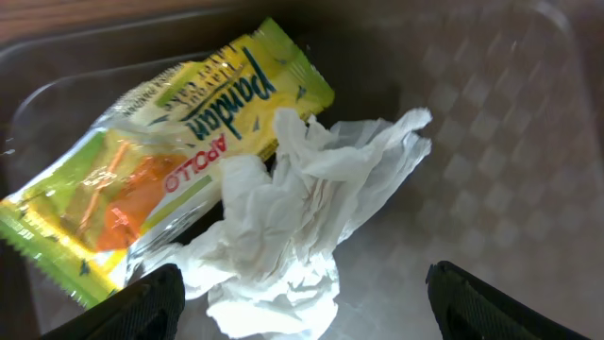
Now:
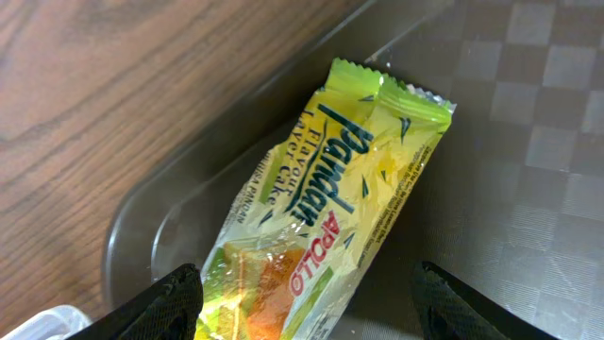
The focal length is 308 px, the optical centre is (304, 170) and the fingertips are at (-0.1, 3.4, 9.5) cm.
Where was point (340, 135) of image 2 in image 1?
[250, 78]
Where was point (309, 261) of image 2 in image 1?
[189, 167]
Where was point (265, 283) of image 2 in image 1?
[137, 177]
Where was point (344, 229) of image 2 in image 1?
[230, 150]
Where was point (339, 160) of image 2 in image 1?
[242, 96]
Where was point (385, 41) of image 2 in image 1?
[314, 28]
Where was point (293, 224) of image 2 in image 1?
[185, 133]
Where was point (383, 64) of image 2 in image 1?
[304, 44]
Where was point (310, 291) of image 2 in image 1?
[184, 191]
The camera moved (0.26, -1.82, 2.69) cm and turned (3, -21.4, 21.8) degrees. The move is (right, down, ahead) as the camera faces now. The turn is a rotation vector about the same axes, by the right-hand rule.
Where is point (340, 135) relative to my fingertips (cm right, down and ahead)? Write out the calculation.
Match in image 1: (250, 78)
Lens distortion: small
Without the rotation = (250, 78) rotated by (-3, 21.4, -21.8) degrees = (337, 101)
Parallax in y = 101 - 135 = -34 px
Pixels from centre = 101 - 170 = -69 px
Depth = (focal length * move down - pixels from centre * move ahead) / parallax = (308 * (-1.82) - (-69) * 2.69) / (-34) = (-560.56 - (-185.61)) / (-34) = -374.95 / (-34) = 11.0 cm
Right of the camera = (x - centre x) * depth / focal length = (340 - 304) * 11.0 / 308 = 1.3 cm
Down from the camera = (y - centre y) * depth / focal length = (135 - 170) * 11.0 / 308 = -1.2 cm
From the fingertips = (right, down, depth) - fingertips = (1.3, -1.2, 11.0) - (-0.1, 3.4, 9.5) = (1.4, -4.6, 1.5) cm
Would the fingertips close on that exact spot? no
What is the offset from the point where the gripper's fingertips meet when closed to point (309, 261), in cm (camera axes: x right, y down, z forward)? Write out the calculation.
Match in image 1: (189, 167)
Lens distortion: small
Without the rotation = (189, 167) rotated by (-3, 21.4, -21.8) degrees = (316, 202)
Parallax in y = 202 - 261 = -59 px
Pixels from centre = 202 - 170 = 32 px
Depth = (focal length * move down - pixels from centre * move ahead) / parallax = (308 * (-1.82) - 32 * 2.69) / (-59) = (-560.56 - 86.08) / (-59) = -646.64 / (-59) = 11.0 cm
Right of the camera = (x - centre x) * depth / focal length = (309 - 304) * 11.0 / 308 = 0.2 cm
Down from the camera = (y - centre y) * depth / focal length = (261 - 170) * 11.0 / 308 = 3.2 cm
From the fingertips = (right, down, depth) - fingertips = (0.2, 3.2, 11.0) - (-0.1, 3.4, 9.5) = (0.3, -0.2, 1.5) cm
Would the fingertips close on that exact spot? maybe
